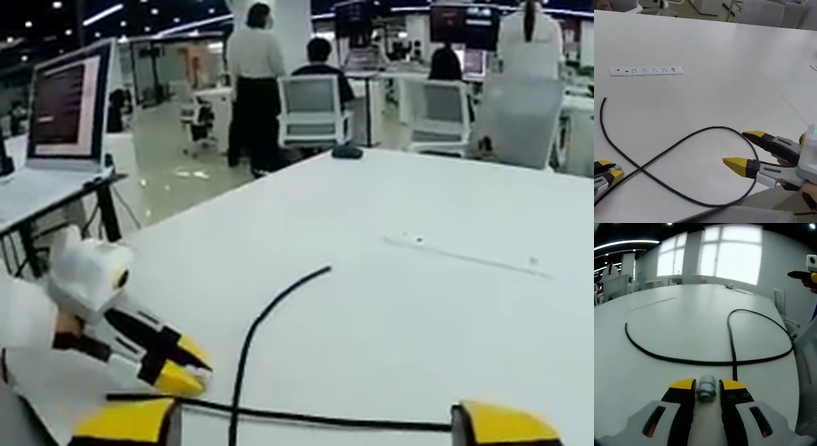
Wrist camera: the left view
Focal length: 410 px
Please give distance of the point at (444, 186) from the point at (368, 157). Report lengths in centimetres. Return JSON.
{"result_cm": 36.7}
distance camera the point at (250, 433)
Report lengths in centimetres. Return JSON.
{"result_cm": 34.3}
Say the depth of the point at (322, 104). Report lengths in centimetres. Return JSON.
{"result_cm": 286.5}
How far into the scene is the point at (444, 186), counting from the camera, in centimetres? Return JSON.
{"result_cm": 93.9}
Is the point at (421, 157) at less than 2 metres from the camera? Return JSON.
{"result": true}
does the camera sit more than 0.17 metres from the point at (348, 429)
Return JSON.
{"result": true}
